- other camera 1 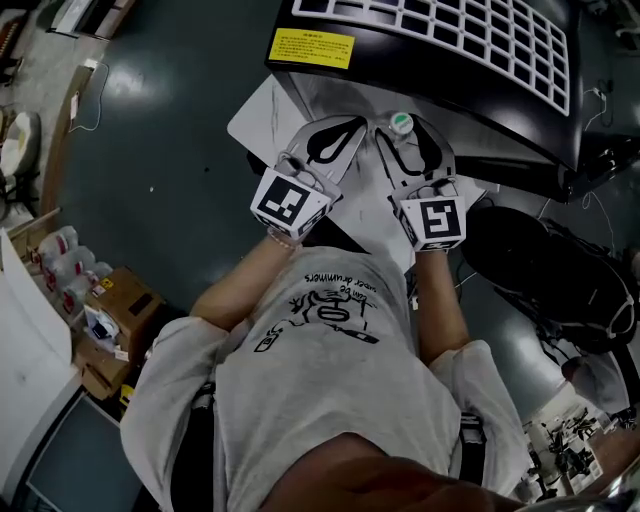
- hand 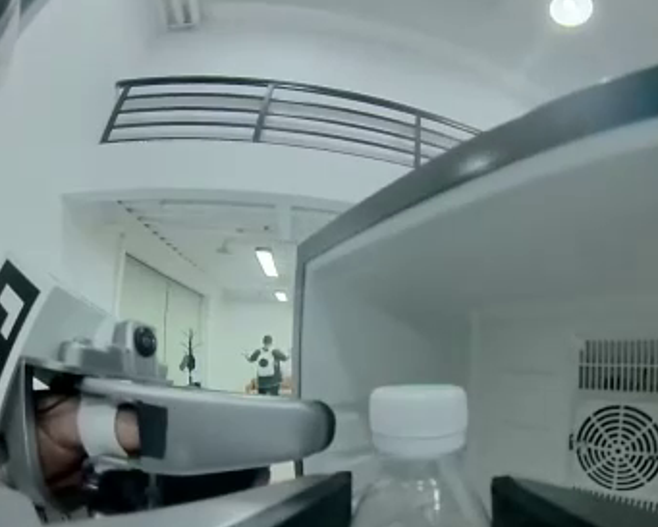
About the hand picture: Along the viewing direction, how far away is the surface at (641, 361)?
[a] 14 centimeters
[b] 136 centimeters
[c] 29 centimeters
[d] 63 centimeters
[a] 14 centimeters
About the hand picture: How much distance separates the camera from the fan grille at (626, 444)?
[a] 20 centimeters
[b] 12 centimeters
[b] 12 centimeters
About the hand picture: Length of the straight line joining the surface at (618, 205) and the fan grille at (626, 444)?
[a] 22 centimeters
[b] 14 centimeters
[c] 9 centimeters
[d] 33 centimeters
[a] 22 centimeters
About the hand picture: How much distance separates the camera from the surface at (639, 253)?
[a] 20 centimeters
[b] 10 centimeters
[b] 10 centimeters
